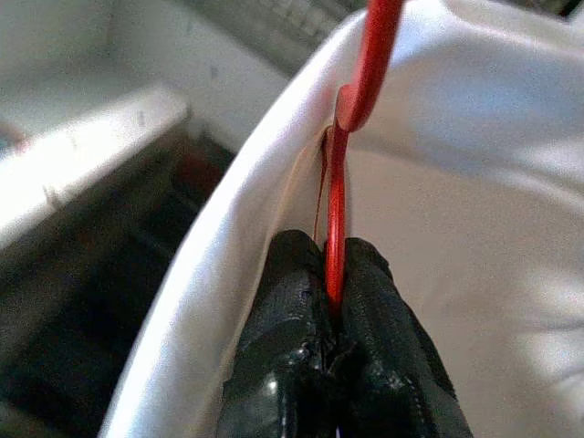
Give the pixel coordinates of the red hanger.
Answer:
(339, 210)

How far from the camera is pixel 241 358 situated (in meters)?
0.06

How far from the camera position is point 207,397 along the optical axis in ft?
0.23

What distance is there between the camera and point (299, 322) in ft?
0.20

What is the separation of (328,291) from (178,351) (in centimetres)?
3.1

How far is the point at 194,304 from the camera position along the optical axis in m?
0.07

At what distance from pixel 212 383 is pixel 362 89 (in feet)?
0.20

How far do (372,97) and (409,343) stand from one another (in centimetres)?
4.3

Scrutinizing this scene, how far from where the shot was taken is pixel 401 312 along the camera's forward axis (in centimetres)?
6.6

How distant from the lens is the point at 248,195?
8.1 cm

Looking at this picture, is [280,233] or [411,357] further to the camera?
[280,233]

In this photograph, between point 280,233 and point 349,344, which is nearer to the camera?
point 349,344

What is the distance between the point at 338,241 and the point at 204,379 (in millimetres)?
38

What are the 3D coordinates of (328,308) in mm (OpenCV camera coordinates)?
(6, 17, 67)

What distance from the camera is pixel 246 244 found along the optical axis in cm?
8.1

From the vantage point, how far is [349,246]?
82mm

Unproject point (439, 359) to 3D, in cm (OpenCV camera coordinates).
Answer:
(2.6, 2.5, 6.4)
